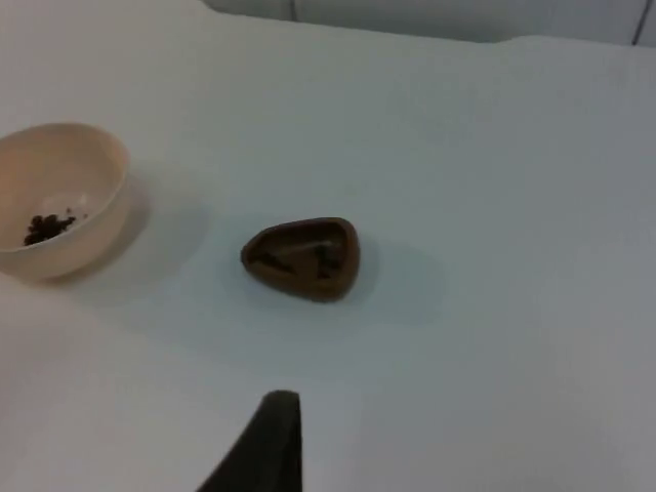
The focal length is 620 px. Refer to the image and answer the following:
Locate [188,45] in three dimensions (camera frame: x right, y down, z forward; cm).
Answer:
(-16.3, -25.7, 74.0)

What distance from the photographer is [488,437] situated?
406 mm

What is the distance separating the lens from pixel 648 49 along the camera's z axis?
680 millimetres

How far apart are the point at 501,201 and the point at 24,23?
64.4 cm

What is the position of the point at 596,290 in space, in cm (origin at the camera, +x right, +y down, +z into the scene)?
(20.4, 2.0, 47.6)

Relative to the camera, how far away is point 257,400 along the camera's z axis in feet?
1.421

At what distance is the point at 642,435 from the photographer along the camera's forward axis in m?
0.400

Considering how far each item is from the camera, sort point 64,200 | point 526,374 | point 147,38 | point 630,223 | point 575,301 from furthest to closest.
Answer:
1. point 147,38
2. point 64,200
3. point 630,223
4. point 575,301
5. point 526,374

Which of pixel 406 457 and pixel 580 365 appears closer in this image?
pixel 406 457

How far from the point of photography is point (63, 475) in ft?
1.336

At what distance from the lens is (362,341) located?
18.06 inches

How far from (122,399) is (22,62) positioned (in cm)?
49.3

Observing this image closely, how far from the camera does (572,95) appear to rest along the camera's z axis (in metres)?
0.635

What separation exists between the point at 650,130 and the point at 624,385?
0.287 metres

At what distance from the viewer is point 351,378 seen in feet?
1.441

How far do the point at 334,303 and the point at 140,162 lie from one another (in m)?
0.258

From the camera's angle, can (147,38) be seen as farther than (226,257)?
Yes

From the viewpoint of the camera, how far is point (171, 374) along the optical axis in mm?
451

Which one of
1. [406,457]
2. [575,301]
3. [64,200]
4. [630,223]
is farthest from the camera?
[64,200]

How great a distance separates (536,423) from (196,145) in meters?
0.405

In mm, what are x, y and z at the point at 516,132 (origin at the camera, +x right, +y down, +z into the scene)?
(181, -126, 603)

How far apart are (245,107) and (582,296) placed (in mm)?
382

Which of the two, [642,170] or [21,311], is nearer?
[21,311]
